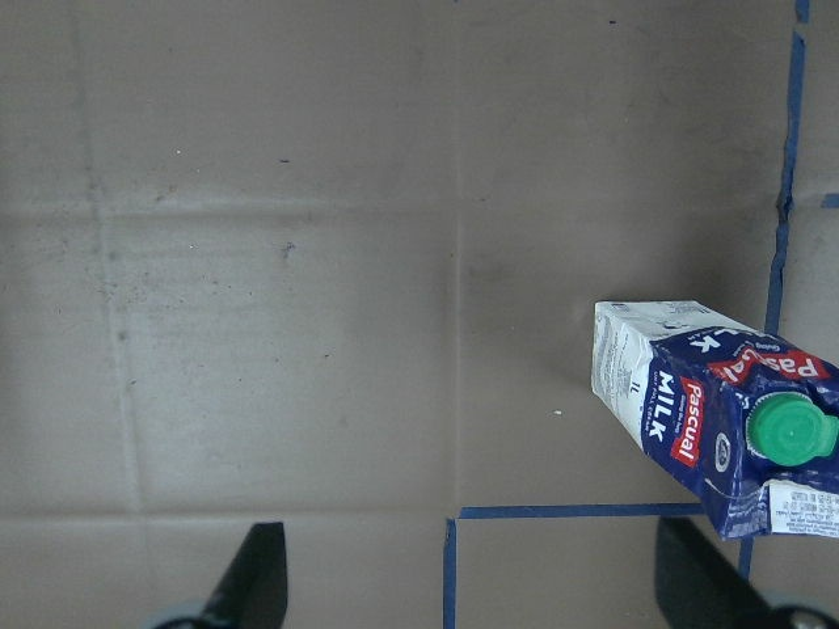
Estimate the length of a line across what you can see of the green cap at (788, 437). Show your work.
Real span ≈ 3.1 cm
Edge pixels: (776, 463), (808, 398)
Span in the image = √((808 - 776)² + (463 - 398)²) = 72 px
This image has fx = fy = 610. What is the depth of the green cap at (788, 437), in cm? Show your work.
Depth = focal length × real span / span in the image = 610 × 3.1 / 72 = 26.3 cm
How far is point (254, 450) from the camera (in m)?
0.462
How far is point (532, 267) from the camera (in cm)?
43.7
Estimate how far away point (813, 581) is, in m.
0.492
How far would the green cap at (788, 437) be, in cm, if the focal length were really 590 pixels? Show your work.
Depth = focal length × real span / span in the image = 590 × 3.1 / 72 = 25.4 cm
